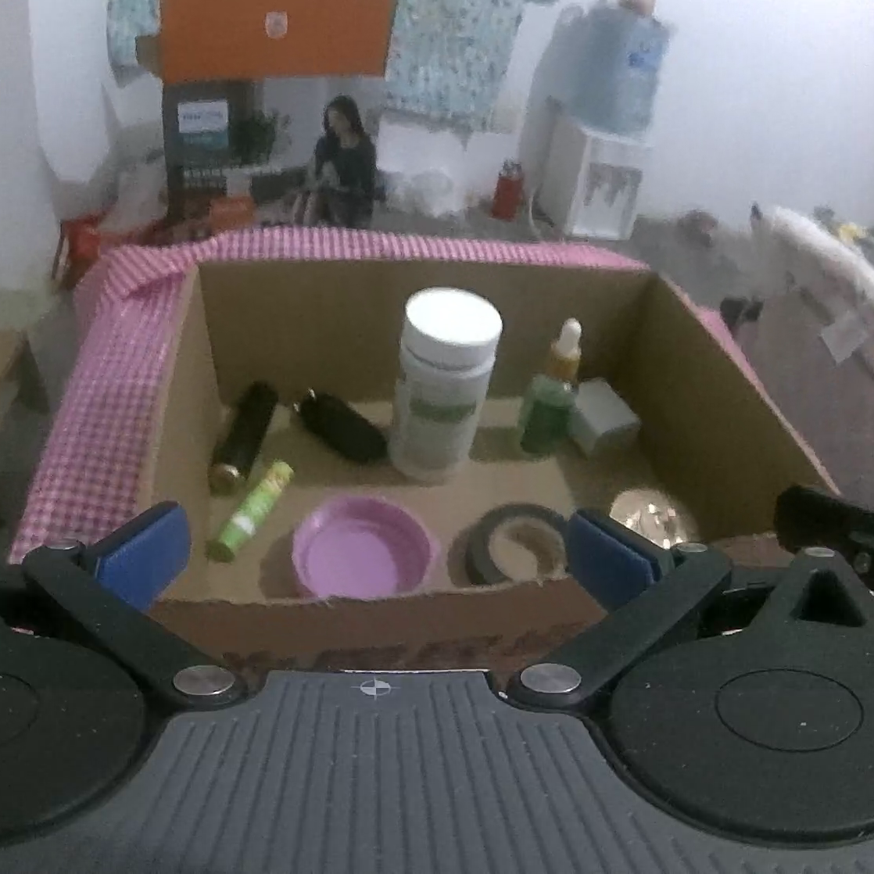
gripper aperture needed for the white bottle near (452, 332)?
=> 47 mm
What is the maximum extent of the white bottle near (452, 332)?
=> 114 mm
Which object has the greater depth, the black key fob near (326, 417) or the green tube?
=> the black key fob
